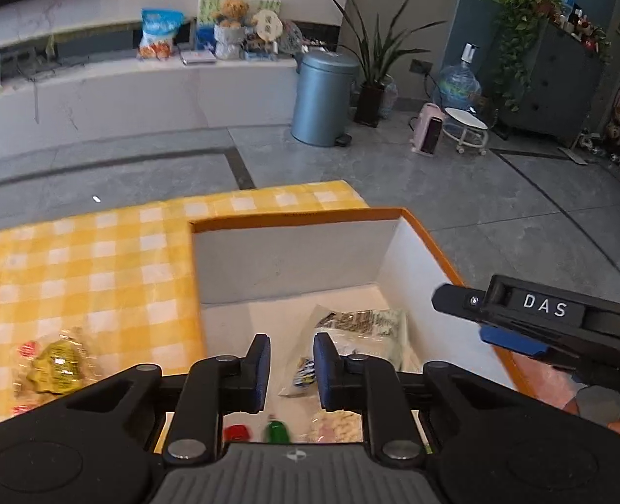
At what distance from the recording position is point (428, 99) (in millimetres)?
2161

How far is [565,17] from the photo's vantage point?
173.3cm

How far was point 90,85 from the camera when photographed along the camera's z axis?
117.3 cm

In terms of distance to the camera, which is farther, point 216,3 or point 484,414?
point 216,3

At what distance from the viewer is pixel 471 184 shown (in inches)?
62.78

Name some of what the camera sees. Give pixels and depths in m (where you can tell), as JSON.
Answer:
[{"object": "yellow snack packet", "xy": [55, 365], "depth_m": 0.247}, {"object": "yellow checked tablecloth", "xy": [49, 272], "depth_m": 0.352}, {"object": "orange-rimmed box", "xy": [294, 215], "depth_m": 0.320}, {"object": "clear packet", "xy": [300, 375]}, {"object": "grey bin", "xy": [323, 96], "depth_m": 1.426}]

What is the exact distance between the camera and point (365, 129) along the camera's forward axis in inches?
71.28

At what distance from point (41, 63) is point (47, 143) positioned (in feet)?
1.353

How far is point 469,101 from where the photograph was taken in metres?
1.919

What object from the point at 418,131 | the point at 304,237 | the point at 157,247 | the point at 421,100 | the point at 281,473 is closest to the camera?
the point at 281,473

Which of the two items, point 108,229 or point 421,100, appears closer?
point 108,229

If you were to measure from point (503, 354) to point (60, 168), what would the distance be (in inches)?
59.39

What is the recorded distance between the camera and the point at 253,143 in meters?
1.491

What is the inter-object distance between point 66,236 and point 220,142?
3.751 ft

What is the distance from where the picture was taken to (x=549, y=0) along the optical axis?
5.164 feet

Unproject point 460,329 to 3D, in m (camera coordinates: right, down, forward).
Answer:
(0.133, 0.067, 0.296)

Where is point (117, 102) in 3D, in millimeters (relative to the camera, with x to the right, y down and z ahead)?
(-792, -625, 1273)

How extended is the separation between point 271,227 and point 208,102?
4.448ft
